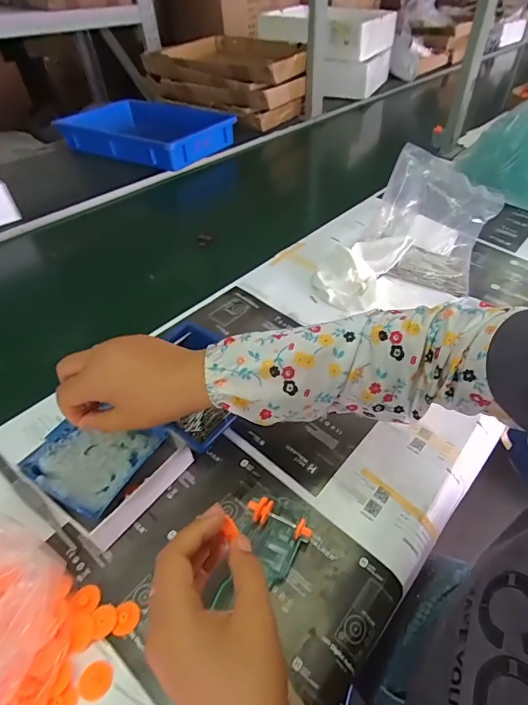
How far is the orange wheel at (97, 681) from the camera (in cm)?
28.7
